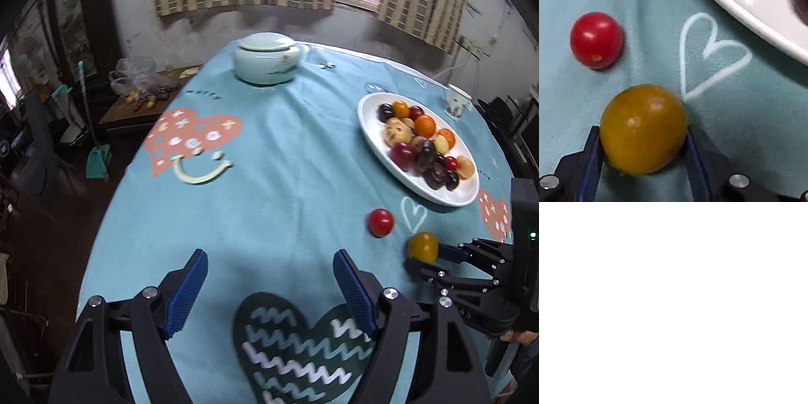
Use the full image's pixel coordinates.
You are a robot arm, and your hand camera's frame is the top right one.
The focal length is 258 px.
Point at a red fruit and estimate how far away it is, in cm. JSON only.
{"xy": [597, 39], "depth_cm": 13.1}
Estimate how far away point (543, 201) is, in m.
0.067
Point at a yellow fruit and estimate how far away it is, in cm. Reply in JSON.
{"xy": [643, 129], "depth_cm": 9.9}
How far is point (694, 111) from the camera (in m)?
0.126
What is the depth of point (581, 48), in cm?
13.2
